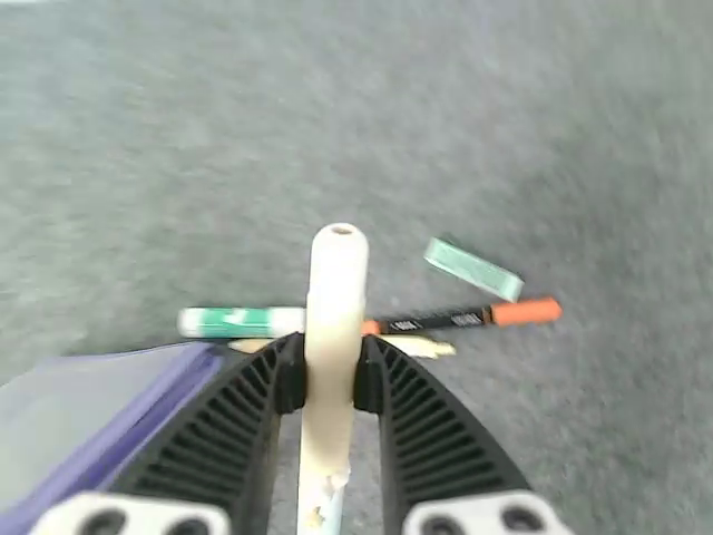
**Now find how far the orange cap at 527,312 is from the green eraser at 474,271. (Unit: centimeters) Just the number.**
4.1

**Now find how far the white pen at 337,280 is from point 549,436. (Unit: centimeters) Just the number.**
24.3

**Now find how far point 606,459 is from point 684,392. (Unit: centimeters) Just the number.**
6.1

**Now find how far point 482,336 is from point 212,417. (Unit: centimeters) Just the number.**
24.9

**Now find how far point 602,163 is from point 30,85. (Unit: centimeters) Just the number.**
44.3

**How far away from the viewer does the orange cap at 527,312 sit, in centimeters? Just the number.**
31.3

